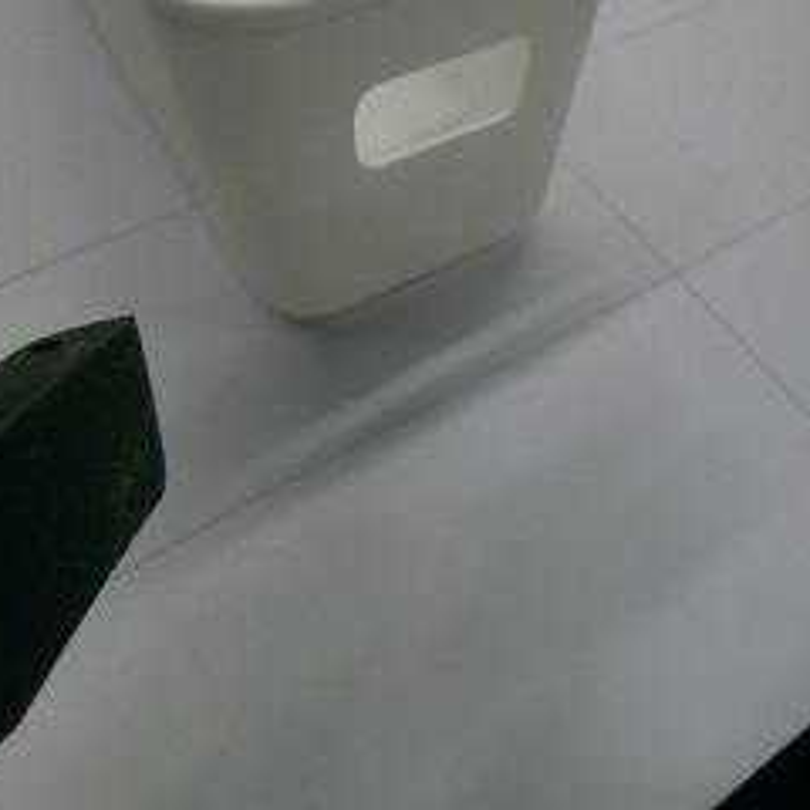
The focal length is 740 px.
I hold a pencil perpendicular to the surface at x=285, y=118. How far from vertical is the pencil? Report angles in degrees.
85 deg.

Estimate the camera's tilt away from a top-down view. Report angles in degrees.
29 deg.

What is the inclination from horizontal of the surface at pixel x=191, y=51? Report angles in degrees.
89 deg.

